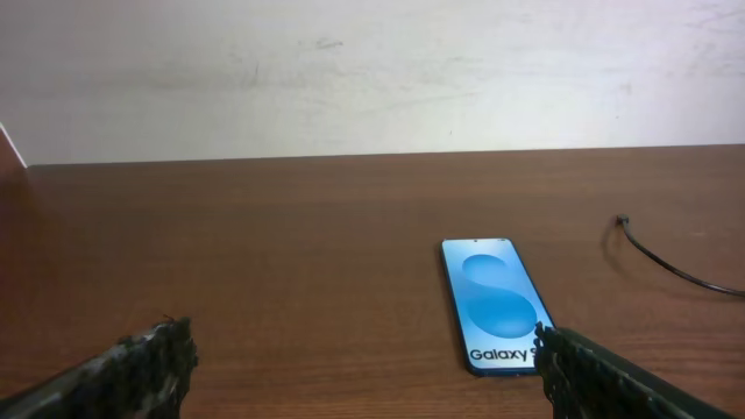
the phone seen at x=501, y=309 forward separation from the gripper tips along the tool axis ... 7.0 inches
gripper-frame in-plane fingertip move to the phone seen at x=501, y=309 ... 4.2 inches right, 5.6 inches down
